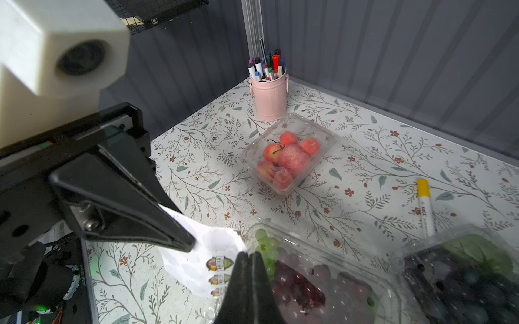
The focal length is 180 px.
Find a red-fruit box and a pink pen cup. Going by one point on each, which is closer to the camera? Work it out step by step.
Red-fruit box: at (283, 154), depth ≈ 37.6 cm
Pink pen cup: at (269, 92), depth ≈ 46.5 cm
Depths: 37.6 < 46.5
Answer: red-fruit box
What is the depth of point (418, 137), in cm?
41.1
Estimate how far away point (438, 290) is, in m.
0.203
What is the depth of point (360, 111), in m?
0.496
